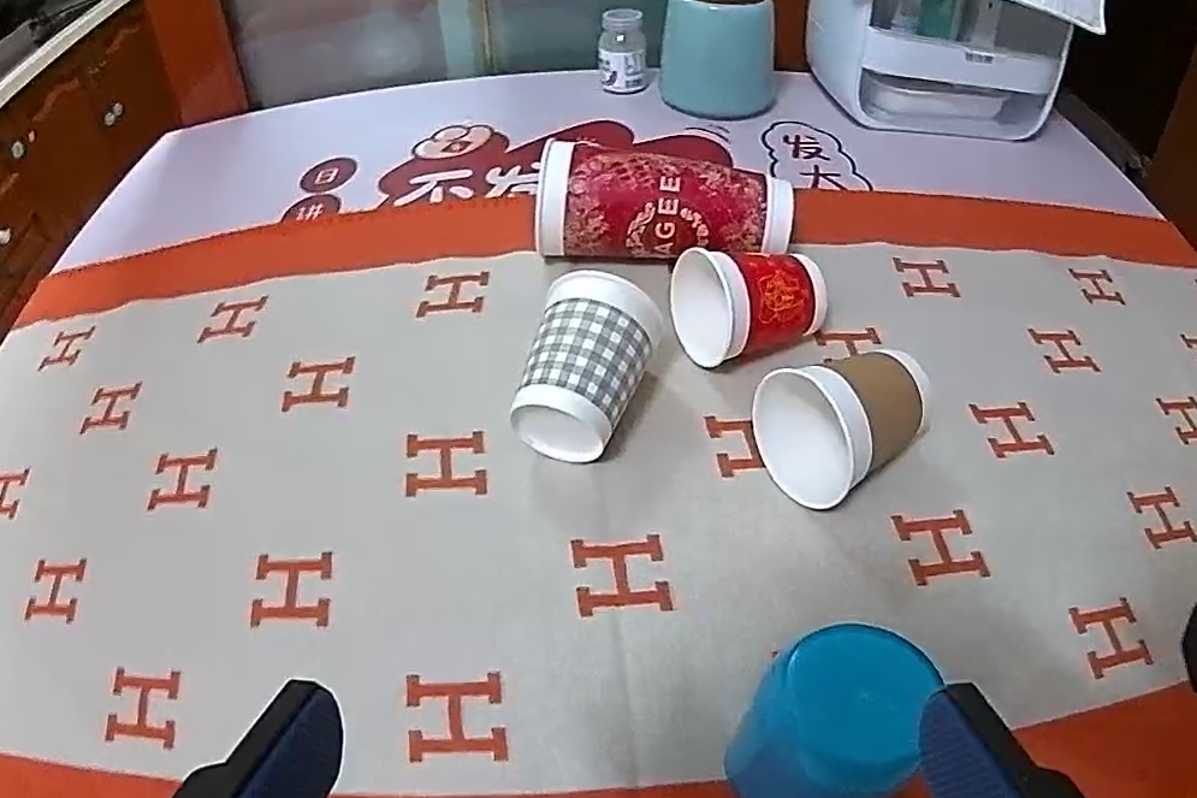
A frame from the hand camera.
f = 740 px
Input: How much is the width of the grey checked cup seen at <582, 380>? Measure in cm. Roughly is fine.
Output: About 6 centimetres.
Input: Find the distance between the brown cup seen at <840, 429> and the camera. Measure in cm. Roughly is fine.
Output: About 35 centimetres.
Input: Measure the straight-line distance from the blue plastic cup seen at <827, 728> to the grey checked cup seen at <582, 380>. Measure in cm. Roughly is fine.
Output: About 21 centimetres.
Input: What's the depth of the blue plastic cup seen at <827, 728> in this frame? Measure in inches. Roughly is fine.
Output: About 9 inches.
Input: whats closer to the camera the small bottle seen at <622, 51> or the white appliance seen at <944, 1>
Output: The white appliance.
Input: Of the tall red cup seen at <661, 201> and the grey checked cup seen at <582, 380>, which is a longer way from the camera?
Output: The tall red cup.
